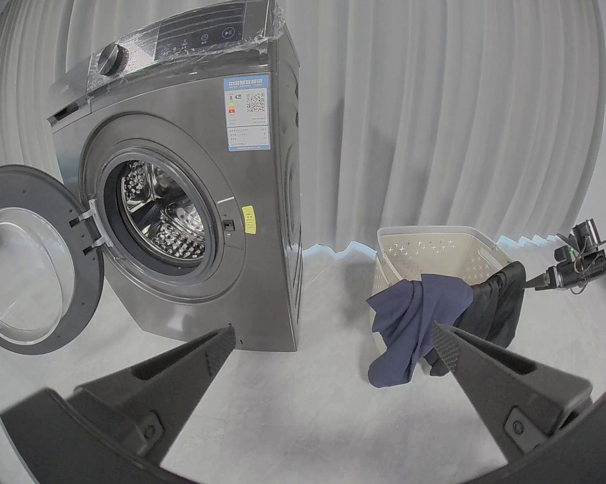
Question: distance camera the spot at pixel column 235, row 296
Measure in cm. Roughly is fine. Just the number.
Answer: 49

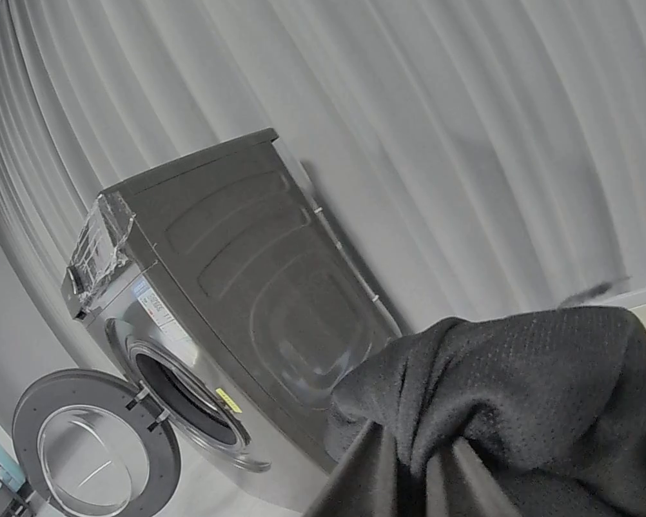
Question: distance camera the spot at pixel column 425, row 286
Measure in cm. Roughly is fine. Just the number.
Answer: 94

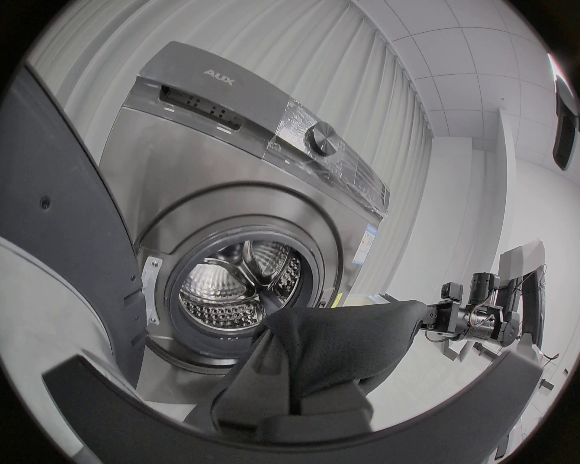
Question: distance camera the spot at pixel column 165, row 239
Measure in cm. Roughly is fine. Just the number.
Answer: 19

